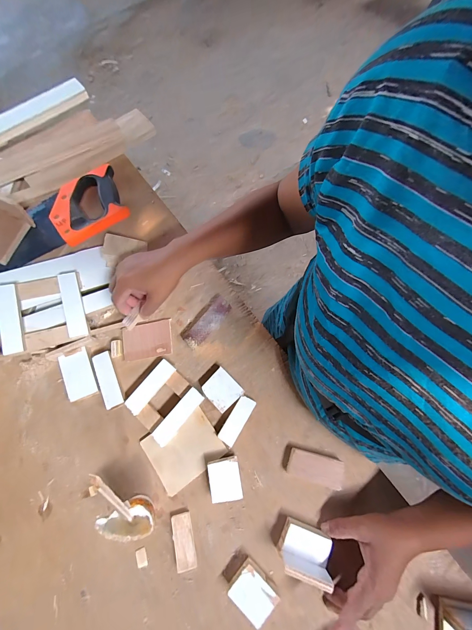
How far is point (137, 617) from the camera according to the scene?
0.341 metres

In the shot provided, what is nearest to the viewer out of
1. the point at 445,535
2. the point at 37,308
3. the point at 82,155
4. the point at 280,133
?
the point at 445,535

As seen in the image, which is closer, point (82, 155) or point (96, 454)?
point (96, 454)

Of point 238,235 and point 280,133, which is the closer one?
point 238,235

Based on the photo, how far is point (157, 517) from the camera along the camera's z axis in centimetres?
37.7

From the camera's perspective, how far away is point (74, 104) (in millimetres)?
531

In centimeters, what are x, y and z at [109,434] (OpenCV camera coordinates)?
(-19.5, 18.4, 40.3)

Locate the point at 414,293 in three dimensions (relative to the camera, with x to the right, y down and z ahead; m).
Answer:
(0.130, -0.016, 0.191)

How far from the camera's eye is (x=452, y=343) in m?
0.182

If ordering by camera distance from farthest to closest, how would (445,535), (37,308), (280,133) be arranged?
1. (280,133)
2. (37,308)
3. (445,535)

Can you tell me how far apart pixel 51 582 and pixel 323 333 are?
0.481 metres

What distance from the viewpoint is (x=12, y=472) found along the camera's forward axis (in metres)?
0.382

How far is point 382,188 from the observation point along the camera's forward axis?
0.605ft

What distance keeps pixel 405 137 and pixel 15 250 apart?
55.5 cm

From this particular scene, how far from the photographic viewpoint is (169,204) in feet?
4.815

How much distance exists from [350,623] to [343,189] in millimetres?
461

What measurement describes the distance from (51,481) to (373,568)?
0.445m

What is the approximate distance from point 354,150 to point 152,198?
0.435m

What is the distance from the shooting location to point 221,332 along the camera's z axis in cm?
45.7

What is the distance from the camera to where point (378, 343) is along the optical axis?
0.224 m

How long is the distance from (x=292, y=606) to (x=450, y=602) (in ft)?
0.685

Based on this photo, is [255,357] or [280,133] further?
[280,133]

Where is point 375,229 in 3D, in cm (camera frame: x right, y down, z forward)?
(10.5, -6.4, 19.7)
